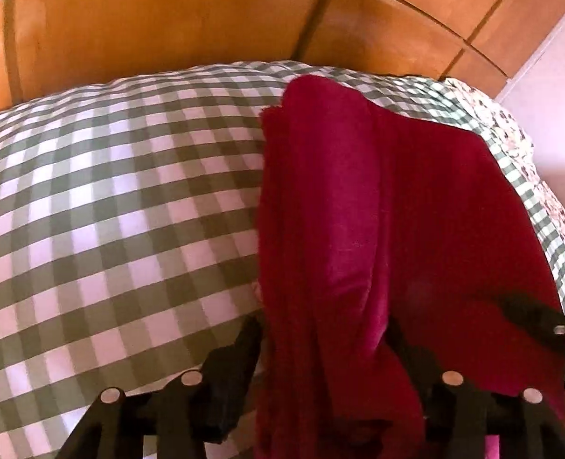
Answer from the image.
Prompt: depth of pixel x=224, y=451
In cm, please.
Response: 9.3 centimeters

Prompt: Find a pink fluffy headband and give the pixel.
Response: I don't see any pink fluffy headband in this image.

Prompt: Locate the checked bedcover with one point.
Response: x=99, y=222

